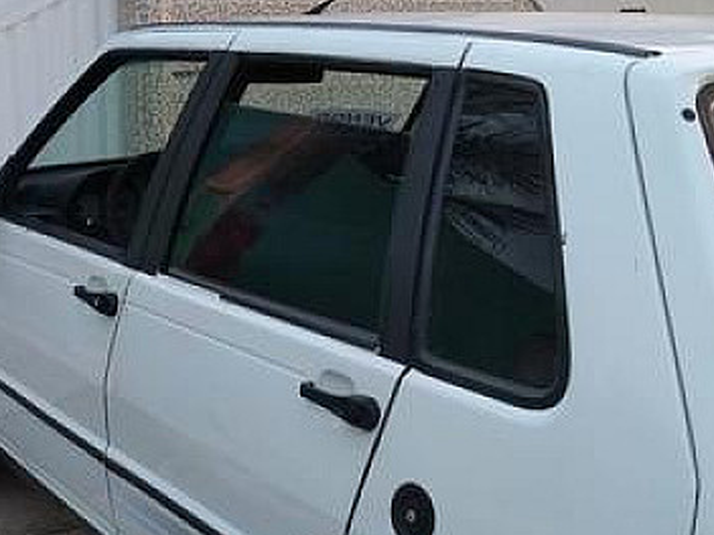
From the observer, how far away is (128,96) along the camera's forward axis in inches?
151

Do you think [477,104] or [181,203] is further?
[181,203]

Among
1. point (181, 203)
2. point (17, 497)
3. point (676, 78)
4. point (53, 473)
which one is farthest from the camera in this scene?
point (17, 497)

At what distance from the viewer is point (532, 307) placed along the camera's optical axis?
1980mm

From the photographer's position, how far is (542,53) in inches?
81.4

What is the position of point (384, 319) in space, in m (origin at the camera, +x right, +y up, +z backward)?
(0.05, -0.09, -2.21)

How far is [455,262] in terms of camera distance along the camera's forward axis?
2.13 m

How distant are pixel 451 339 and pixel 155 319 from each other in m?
0.91

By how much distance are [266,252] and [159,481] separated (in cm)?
61

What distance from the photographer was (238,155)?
2799mm

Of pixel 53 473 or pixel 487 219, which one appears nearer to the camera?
pixel 487 219

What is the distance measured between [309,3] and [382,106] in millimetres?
5136

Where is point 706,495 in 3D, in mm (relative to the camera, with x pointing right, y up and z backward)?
(454, -298, -1650)

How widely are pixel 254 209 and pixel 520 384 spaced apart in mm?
940

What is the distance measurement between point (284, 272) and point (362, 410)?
1.56ft

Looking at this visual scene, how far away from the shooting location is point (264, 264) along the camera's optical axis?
2606mm

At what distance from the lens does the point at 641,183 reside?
182cm

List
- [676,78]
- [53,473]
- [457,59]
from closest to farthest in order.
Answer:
[676,78] < [457,59] < [53,473]

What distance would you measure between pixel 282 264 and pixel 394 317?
45 cm

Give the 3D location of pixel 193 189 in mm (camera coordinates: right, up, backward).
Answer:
(-374, 178, -2840)

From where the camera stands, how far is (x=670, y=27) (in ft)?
7.92

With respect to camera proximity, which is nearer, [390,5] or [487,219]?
[487,219]

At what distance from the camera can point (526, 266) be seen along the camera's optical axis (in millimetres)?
2007
